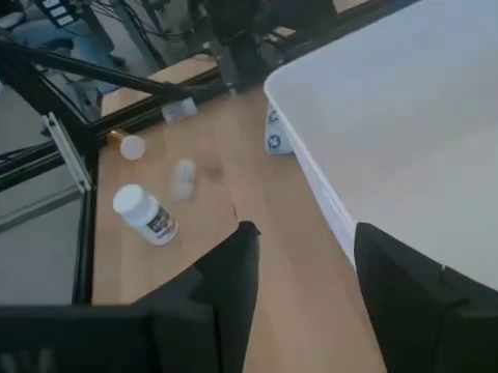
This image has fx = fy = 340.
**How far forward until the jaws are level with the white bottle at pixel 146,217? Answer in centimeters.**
30.3 cm.

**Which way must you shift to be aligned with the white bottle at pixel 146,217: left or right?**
Left.

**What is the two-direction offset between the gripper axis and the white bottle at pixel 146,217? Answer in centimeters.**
Left by 18.5 cm and down by 13.8 cm.

